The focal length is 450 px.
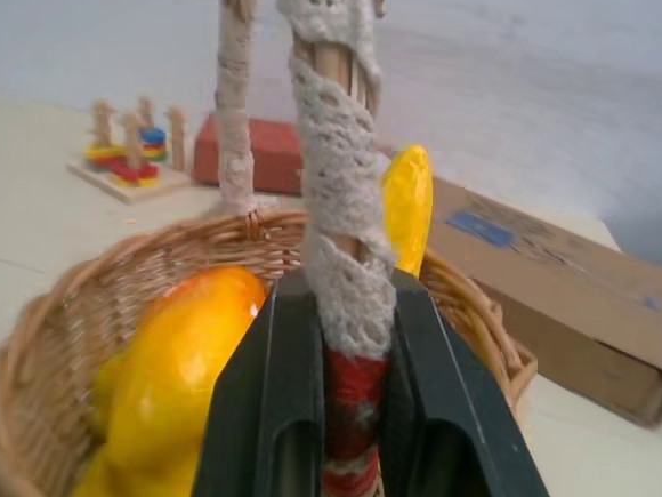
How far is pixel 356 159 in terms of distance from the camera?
2.52 inches

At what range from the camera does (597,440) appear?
0.934ft

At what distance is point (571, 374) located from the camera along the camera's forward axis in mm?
321

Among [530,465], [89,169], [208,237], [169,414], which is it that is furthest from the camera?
[89,169]

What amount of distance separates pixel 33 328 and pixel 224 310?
2.98 inches

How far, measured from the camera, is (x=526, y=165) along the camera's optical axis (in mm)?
648

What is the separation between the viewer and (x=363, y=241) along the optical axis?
6.5cm

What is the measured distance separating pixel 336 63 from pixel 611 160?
2.258ft

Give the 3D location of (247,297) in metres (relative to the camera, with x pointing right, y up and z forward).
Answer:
(-0.036, -0.021, 0.194)

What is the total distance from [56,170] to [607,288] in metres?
0.556

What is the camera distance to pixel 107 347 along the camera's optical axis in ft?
0.681

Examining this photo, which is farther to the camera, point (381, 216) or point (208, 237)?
point (208, 237)

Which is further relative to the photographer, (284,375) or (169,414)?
(169,414)

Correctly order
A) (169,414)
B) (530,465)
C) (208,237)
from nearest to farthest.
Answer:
(530,465) → (169,414) → (208,237)

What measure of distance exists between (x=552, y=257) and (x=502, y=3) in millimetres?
342

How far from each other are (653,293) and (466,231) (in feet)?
0.512

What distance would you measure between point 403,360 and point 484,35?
2.027ft

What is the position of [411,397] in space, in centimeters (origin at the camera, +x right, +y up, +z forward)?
(1.1, -2.0, 6.1)

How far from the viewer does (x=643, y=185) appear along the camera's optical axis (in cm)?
63.4

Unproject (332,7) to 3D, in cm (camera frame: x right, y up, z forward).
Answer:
(0.0, 3.4, 6.2)

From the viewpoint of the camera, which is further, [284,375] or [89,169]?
[89,169]

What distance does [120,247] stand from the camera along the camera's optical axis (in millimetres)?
219

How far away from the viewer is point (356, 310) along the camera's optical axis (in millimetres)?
66
